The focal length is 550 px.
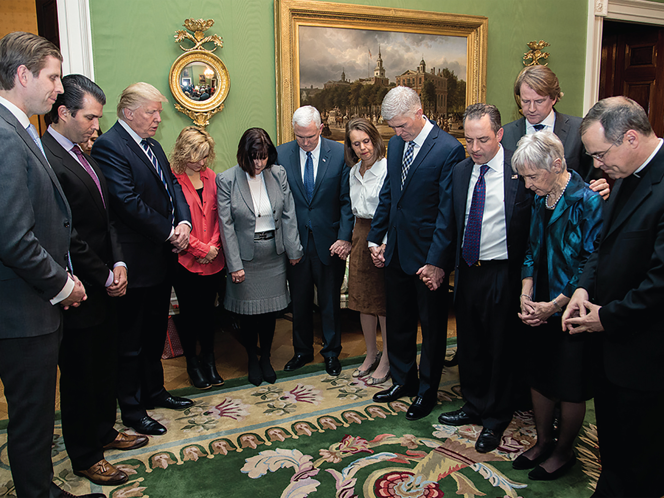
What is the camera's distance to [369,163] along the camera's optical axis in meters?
3.68

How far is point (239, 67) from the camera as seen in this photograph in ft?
16.5

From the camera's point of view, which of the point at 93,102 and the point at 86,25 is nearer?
the point at 93,102

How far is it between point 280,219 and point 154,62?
2.02 m

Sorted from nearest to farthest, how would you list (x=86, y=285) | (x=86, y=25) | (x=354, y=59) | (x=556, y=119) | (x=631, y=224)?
(x=631, y=224), (x=86, y=285), (x=556, y=119), (x=86, y=25), (x=354, y=59)

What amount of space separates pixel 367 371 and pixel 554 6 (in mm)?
4758

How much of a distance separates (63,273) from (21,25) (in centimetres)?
1183

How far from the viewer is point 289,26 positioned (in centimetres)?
507

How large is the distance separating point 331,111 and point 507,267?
304 cm

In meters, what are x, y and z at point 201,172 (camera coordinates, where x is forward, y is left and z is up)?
(3.76, 0.88, 0.52)

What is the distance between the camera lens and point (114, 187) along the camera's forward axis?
307 centimetres

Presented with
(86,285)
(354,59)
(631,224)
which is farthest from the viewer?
(354,59)

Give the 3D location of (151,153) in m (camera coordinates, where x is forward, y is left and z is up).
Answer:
(3.26, 1.05, 0.55)

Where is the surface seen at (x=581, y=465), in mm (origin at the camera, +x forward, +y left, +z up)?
(2821, -1282, -1111)

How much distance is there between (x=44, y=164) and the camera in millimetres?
2167

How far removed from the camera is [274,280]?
3840mm

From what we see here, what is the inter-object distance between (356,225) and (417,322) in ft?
2.60

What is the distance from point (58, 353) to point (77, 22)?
10.5 ft

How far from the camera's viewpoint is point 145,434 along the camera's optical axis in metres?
3.24

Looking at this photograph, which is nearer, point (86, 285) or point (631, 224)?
point (631, 224)

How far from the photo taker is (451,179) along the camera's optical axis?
316 cm

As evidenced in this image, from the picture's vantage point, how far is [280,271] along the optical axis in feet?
12.7

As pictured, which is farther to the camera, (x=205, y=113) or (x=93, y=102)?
(x=205, y=113)
